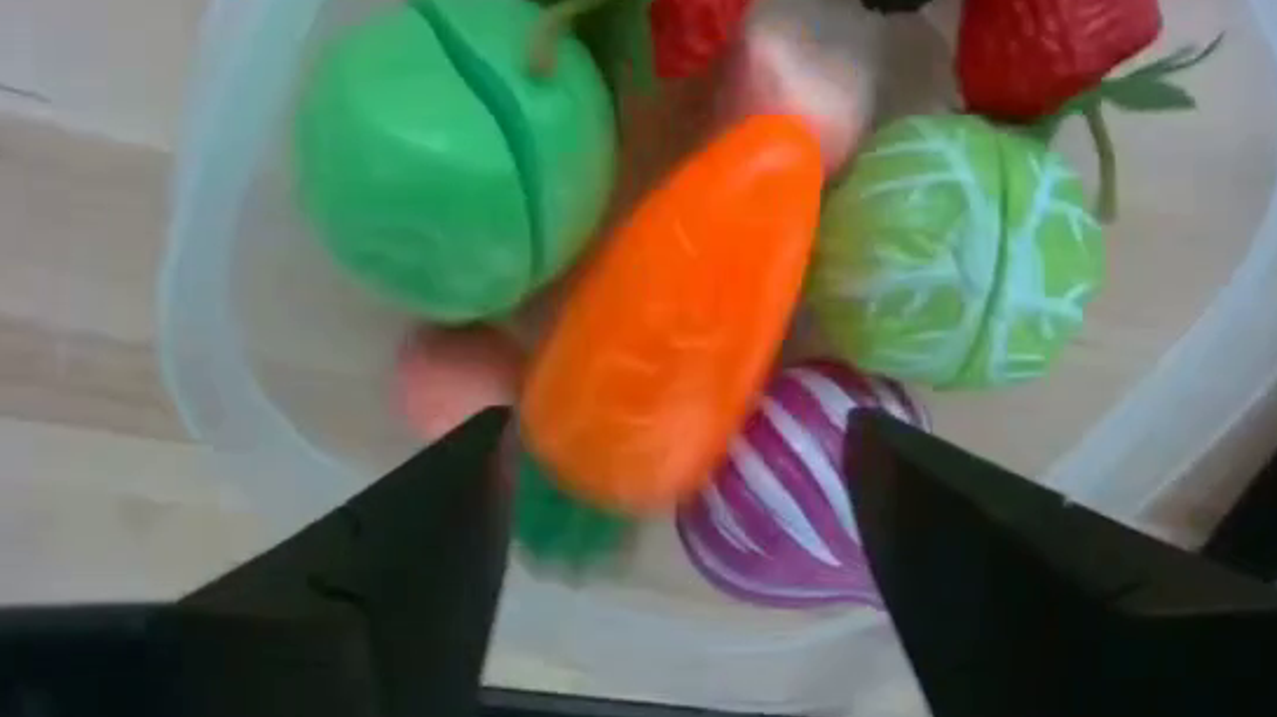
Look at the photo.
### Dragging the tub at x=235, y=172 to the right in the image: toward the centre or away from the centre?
toward the centre

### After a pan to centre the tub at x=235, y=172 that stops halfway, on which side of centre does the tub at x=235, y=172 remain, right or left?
left

